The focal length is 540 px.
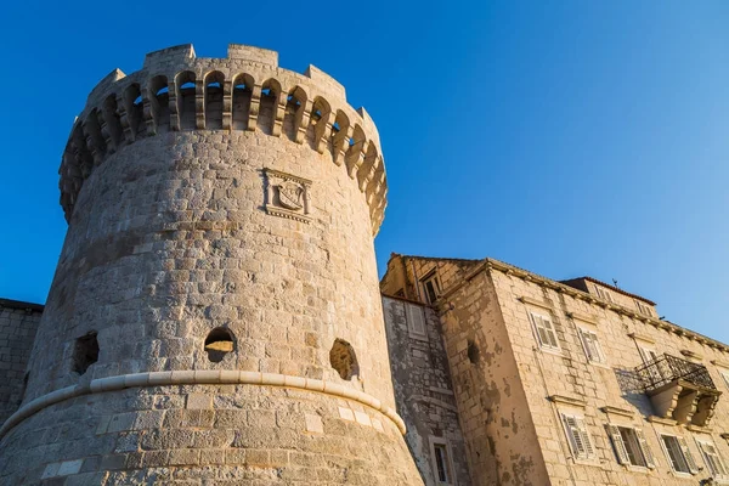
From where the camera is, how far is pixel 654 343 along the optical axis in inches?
713

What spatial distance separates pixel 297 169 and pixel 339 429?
4.51 meters

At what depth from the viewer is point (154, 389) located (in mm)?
6609

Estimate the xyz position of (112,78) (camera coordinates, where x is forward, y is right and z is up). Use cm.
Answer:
(1023, -481, 314)

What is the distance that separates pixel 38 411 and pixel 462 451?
31.8 ft

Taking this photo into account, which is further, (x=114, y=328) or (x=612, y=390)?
(x=612, y=390)

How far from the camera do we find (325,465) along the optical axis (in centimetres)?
647

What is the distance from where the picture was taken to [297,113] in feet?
32.4

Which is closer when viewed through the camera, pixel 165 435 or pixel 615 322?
pixel 165 435

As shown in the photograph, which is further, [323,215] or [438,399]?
[438,399]

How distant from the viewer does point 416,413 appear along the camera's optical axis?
13.3 meters

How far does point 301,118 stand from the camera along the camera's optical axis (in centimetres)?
983

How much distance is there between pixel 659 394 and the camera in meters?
15.6

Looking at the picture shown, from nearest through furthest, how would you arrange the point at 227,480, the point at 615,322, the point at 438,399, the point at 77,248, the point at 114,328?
1. the point at 227,480
2. the point at 114,328
3. the point at 77,248
4. the point at 438,399
5. the point at 615,322

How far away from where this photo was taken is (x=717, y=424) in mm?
17078

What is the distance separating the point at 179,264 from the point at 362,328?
120 inches

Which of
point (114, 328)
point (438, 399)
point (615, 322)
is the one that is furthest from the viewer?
point (615, 322)

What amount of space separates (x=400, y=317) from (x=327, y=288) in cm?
680

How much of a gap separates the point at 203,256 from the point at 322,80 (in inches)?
180

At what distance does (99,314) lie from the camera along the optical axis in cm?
755

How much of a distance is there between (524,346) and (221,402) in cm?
921

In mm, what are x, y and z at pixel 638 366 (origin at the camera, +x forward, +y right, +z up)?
(16609, 8496, -3824)

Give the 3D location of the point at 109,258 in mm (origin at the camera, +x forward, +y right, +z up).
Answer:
(8125, -3861, -230)
